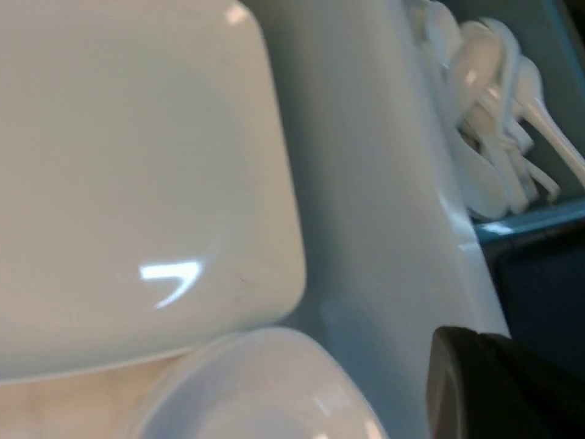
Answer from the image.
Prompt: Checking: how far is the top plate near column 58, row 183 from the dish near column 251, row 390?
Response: 16.4 cm.

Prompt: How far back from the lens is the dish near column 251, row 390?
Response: 29.3 cm.

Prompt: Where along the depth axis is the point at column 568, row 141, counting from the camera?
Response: 50.5 cm.

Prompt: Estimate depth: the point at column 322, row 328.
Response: 42.6 cm.

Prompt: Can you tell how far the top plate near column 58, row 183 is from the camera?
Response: 31.8 cm.

